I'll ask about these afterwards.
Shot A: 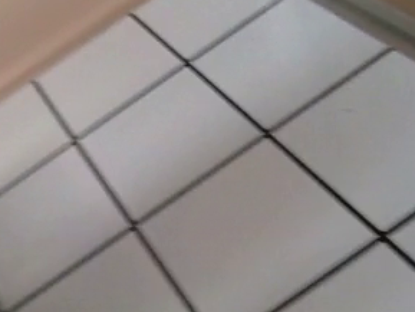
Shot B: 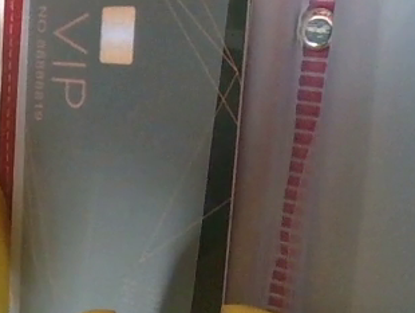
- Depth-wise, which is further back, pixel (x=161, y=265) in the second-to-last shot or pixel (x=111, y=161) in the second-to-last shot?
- Pixel (x=111, y=161) in the second-to-last shot.
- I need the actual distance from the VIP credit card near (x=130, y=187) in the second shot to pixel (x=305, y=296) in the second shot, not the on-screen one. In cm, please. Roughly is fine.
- 4 centimetres.
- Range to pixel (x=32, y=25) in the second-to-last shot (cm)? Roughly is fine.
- 49 centimetres.
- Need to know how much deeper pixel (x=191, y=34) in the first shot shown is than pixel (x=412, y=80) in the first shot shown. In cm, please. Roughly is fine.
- 9 centimetres.
